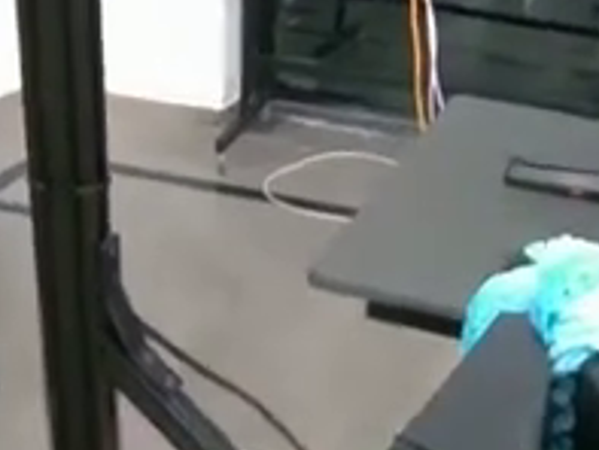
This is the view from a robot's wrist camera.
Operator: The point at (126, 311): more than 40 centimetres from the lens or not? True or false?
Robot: True
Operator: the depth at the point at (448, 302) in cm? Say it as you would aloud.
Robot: One hundred five centimetres
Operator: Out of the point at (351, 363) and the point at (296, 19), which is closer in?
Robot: The point at (351, 363)
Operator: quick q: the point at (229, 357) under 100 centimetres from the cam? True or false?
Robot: False
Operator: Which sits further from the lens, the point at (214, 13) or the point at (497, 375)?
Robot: The point at (214, 13)
